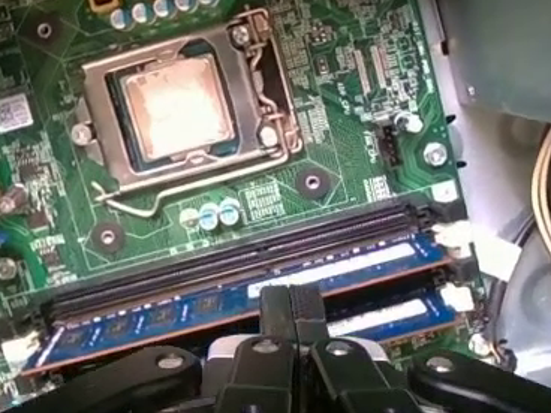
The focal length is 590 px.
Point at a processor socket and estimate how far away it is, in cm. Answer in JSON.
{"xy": [184, 112], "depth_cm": 19.9}
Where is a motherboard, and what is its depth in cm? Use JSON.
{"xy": [141, 68], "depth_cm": 19.9}
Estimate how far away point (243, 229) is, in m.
0.21
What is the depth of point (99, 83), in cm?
19.9
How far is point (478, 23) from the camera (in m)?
0.18
